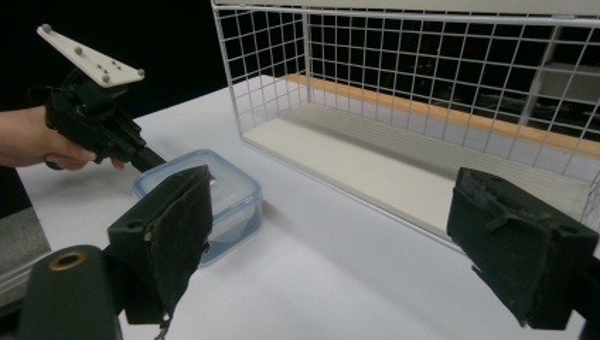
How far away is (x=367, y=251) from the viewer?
0.921 ft

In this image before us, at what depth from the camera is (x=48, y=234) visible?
0.329m

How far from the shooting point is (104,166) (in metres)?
0.439

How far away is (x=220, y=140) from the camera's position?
0.482 meters

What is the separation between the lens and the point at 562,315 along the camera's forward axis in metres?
0.064

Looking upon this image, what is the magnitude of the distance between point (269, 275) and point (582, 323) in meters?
0.229

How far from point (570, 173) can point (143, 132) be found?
1.999 feet

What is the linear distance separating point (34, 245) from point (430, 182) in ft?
4.769

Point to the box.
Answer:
(217,194)

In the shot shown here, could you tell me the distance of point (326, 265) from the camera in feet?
0.886

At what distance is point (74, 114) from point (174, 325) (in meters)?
0.236

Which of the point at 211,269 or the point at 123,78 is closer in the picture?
the point at 211,269

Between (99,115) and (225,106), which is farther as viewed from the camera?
(225,106)

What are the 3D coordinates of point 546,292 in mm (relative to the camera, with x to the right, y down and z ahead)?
(50, 25, 62)

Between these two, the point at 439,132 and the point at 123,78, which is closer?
the point at 123,78

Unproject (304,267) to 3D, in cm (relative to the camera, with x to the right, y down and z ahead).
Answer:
(0.5, 8.6, 27.1)

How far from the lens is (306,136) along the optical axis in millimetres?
442

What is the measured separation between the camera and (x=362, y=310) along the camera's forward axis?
23.3 centimetres
